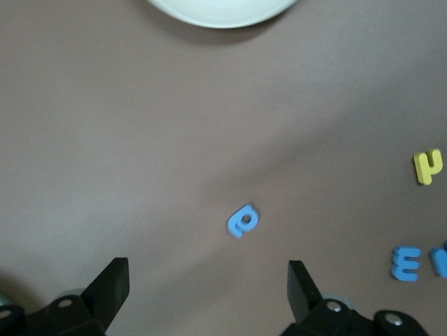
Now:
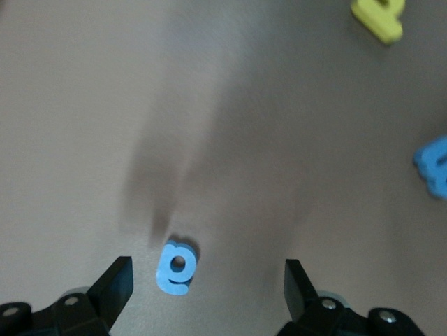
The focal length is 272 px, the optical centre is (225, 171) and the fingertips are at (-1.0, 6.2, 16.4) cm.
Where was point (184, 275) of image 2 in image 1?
[246, 227]
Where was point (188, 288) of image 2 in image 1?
[246, 236]
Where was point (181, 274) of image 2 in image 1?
[244, 226]
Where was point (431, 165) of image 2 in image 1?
[401, 257]
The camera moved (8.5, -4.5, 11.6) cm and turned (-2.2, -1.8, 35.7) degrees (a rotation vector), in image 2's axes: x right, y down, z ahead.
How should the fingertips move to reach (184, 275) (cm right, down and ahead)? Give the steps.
In image 1: (246, 227)
Lens distortion: small
Without the rotation = (246, 227) rotated by (2.2, 1.8, -35.7) degrees = (280, 192)
Parallax in x = 280 − 184 = 96 px
Pixels from centre = 280 − 225 = 55 px
Depth = (focal length × move right − pixels from centre × move ahead) ÷ parallax = (272 × 8.5 − 55 × 11.6) ÷ 96 = (2312 − 638) ÷ 96 = 1674 ÷ 96 = 17.4 cm
Right of the camera = (x − centre x) × depth ÷ focal length = (184 − 225) × 17.4 ÷ 272 = -2.6 cm
Down from the camera = (y − centre y) × depth ÷ focal length = (275 − 171) × 17.4 ÷ 272 = 6.7 cm
Offset = (right, down, depth) − fingertips = (-2.6, 6.7, 17.4) − (-1.0, 6.2, 16.4) = (-1.6, 0.5, 1.0) cm
Is that point where the fingertips would close? maybe
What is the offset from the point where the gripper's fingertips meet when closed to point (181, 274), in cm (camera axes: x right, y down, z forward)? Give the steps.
In image 1: (244, 226)
Lens distortion: small
Without the rotation = (244, 226) rotated by (2.2, 1.8, -35.7) degrees = (277, 192)
Parallax in x = 277 − 181 = 96 px
Pixels from centre = 277 − 225 = 52 px
Depth = (focal length × move right − pixels from centre × move ahead) ÷ parallax = (272 × 8.5 − 52 × 11.6) ÷ 96 = (2312 − 603.2) ÷ 96 = 1708.8 ÷ 96 = 17.8 cm
Right of the camera = (x − centre x) × depth ÷ focal length = (181 − 225) × 17.8 ÷ 272 = -2.9 cm
Down from the camera = (y − centre y) × depth ÷ focal length = (274 − 171) × 17.8 ÷ 272 = 6.7 cm
Offset = (right, down, depth) − fingertips = (-2.9, 6.7, 17.8) − (-1.0, 6.2, 16.4) = (-1.9, 0.5, 1.4) cm
Is that point where the fingertips would close? maybe
